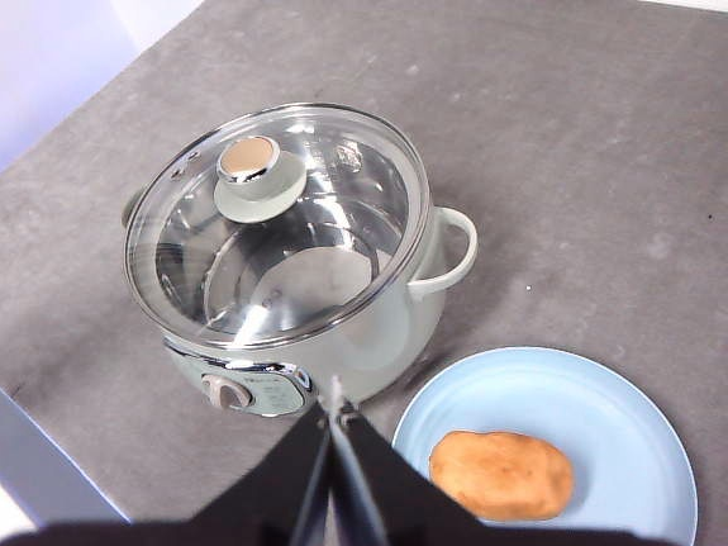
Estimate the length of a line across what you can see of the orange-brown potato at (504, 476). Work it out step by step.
Actual size ≈ 9.1 cm
Endpoints: (430, 474), (572, 478)
Apparent size = sqrt((572 - 430)^2 + (478 - 474)^2) = 142 px
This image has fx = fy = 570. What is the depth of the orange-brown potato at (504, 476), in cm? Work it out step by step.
Distance from the camera = focal length * actual size / apparent size = 570 * 9.1 / 142 = 36.5 cm
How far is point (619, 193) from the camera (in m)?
0.535
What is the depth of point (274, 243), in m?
0.561
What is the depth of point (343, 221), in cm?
53.9
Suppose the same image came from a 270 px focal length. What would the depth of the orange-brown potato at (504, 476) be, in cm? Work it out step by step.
Distance from the camera = focal length * actual size / apparent size = 270 * 9.1 / 142 = 17.3 cm
